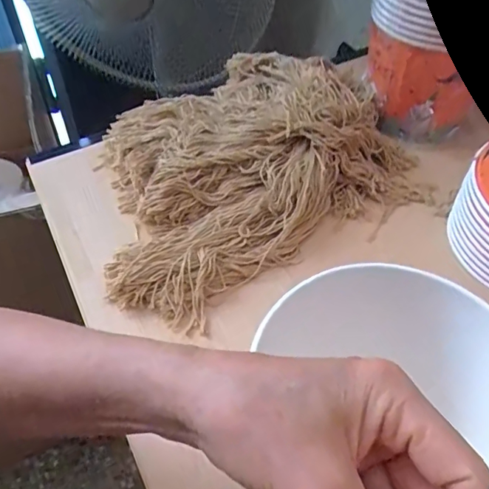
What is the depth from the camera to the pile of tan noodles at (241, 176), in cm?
52.1
